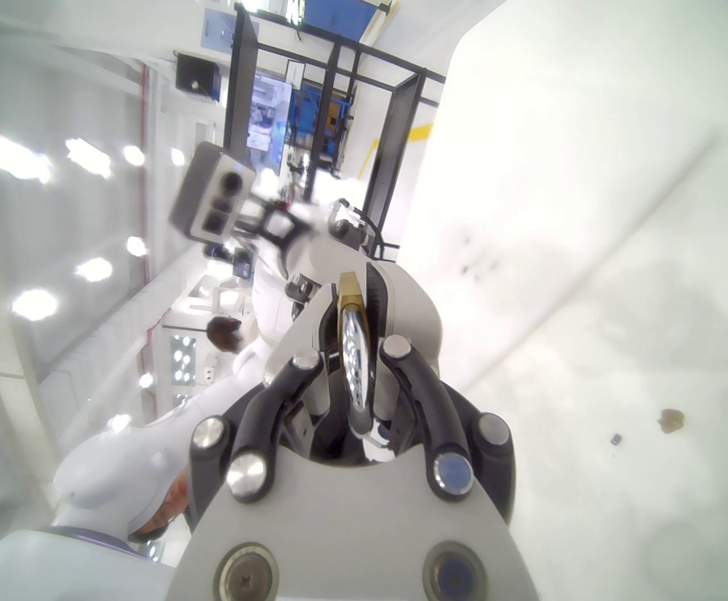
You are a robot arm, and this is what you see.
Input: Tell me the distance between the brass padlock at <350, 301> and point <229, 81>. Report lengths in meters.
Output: Estimated: 1.058 metres.
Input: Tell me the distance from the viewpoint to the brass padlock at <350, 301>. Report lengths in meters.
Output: Estimated at 0.111 metres.
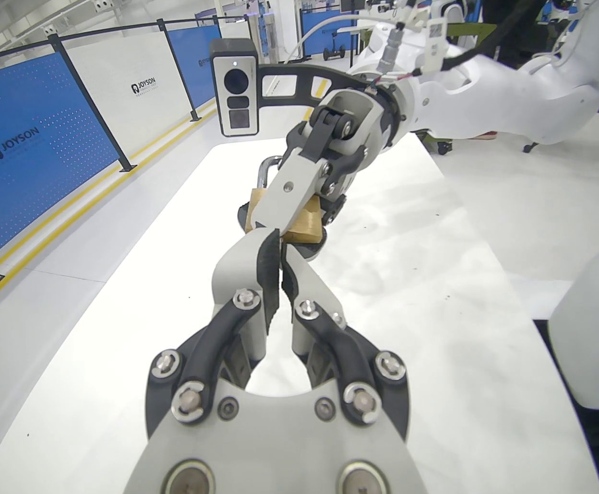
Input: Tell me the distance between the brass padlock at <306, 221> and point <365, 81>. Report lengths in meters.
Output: Estimated: 0.138 metres.
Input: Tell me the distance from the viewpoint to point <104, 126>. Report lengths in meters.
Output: Estimated at 1.903 metres.
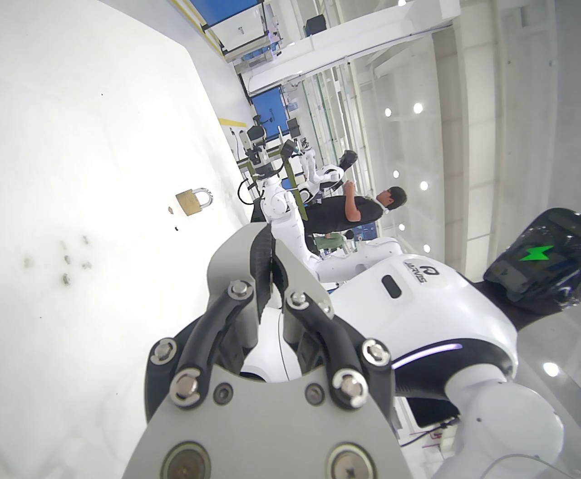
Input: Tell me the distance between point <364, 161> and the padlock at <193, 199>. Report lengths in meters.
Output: Estimated: 5.919 metres.
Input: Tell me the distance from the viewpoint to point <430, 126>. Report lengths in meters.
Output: Estimated at 3.703 metres.
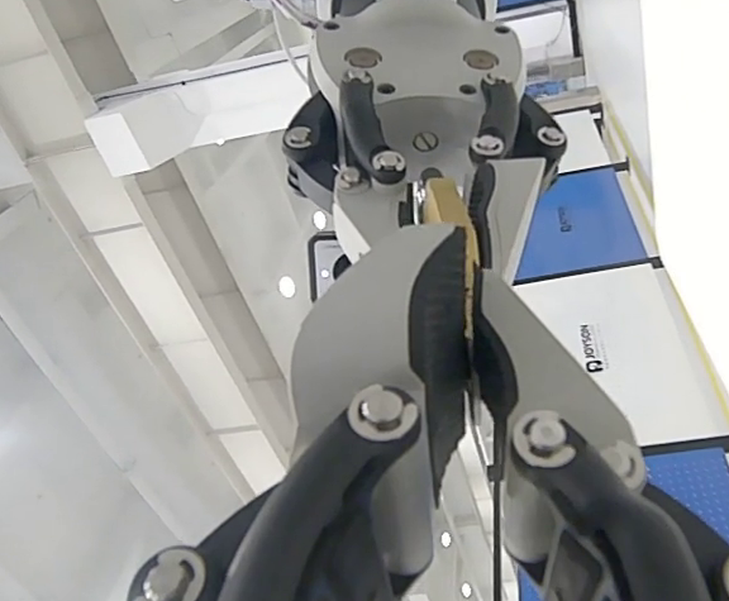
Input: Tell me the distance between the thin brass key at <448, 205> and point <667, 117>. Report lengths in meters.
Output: Estimated: 0.553 metres.
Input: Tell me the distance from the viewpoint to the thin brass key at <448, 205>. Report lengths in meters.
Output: Estimated at 0.145 metres.
